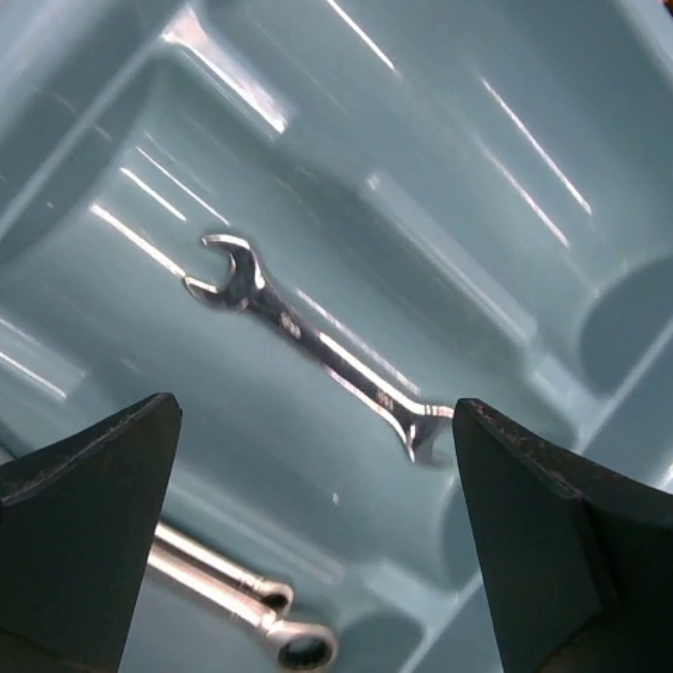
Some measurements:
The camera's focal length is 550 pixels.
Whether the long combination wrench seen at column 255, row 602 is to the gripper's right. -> Nope.
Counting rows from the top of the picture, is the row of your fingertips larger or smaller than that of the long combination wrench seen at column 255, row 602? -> Smaller.
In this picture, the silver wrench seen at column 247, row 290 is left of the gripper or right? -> Left.
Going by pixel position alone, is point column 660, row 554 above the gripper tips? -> Nope.
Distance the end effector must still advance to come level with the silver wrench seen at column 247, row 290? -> 9.4 centimetres.
